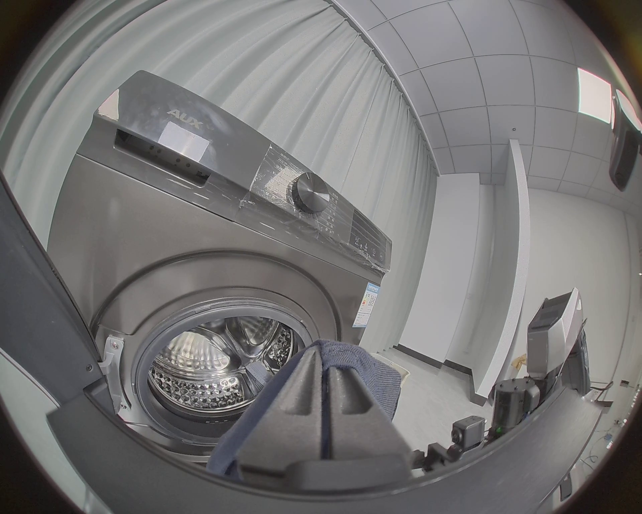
Range to the spot at pixel [270, 126]?
Options: 67 cm | 41 cm | 111 cm
Answer: 67 cm
How much distance lies between the spot at pixel [270, 126] and the spot at pixel [412, 186], point to point?
Options: 71 cm | 169 cm | 46 cm | 110 cm
Answer: 169 cm
distance from camera to the spot at pixel [412, 186]?
Options: 47 cm | 91 cm | 176 cm
Answer: 176 cm
So how far away from us is the spot at pixel [361, 272] in this picture?
Options: 11 cm | 20 cm | 37 cm | 6 cm
Answer: 37 cm
The spot at pixel [406, 300] and the spot at pixel [284, 232]: distance?
Options: 223 cm | 412 cm | 1415 cm | 764 cm
Answer: 223 cm
Please compare the spot at pixel [406, 300] and the spot at pixel [303, 130] and say which is nearer to the camera.
Options: the spot at pixel [303, 130] | the spot at pixel [406, 300]
Answer: the spot at pixel [303, 130]
How far from the camera would you say the spot at pixel [284, 232] is?
Options: 36 cm | 24 cm
Answer: 24 cm
Estimate the distance between the camera and the spot at pixel [171, 283].
Options: 16 cm | 28 cm | 47 cm
Answer: 16 cm
